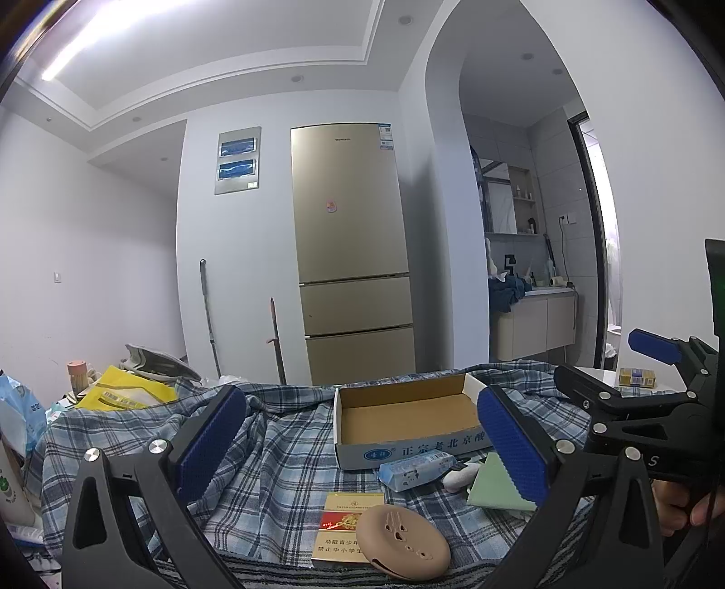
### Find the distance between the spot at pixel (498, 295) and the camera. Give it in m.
1.49 metres.

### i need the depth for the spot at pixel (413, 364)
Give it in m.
1.37 metres.

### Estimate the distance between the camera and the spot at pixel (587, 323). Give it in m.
1.62 metres.

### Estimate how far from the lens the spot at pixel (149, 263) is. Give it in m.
2.60 metres.

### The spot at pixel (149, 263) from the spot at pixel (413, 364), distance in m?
3.16 metres.

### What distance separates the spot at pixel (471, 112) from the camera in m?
1.80 metres.

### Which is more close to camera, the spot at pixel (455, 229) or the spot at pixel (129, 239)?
The spot at pixel (455, 229).

